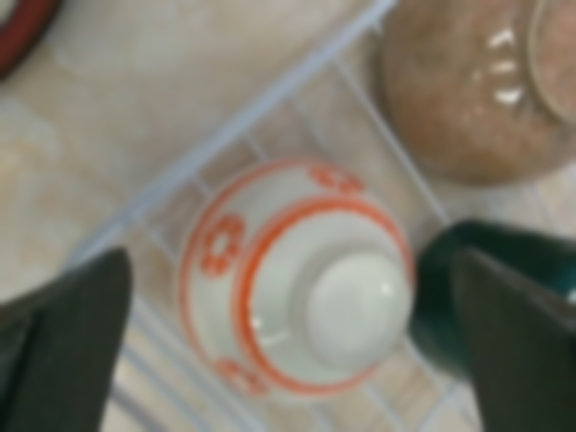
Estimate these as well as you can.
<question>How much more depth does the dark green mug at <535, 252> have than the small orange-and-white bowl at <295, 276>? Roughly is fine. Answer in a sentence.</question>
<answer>My estimate is 3 cm.</answer>
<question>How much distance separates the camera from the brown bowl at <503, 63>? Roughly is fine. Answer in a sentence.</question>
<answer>The camera is 23 cm from the brown bowl at <503, 63>.</answer>
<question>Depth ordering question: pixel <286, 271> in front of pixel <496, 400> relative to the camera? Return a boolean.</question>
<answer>false</answer>
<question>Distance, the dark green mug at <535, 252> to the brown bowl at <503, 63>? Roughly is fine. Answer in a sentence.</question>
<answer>My estimate is 8 cm.</answer>
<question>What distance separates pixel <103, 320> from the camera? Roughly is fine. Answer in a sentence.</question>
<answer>It's roughly 13 cm from the lens.</answer>
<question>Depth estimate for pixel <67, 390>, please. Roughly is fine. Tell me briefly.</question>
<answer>About 11 cm.</answer>
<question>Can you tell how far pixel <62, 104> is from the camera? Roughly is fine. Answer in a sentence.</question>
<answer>Pixel <62, 104> sits about 24 cm away.</answer>
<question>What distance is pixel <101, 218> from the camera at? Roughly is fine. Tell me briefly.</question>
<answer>Somewhere near 25 cm.</answer>
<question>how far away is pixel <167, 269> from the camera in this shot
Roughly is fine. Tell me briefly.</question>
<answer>Looks like 27 cm.</answer>
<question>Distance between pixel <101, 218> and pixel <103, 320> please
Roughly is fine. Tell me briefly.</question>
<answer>13 cm or so.</answer>
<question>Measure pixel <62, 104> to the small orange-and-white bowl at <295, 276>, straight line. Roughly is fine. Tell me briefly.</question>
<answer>Looks like 13 cm.</answer>
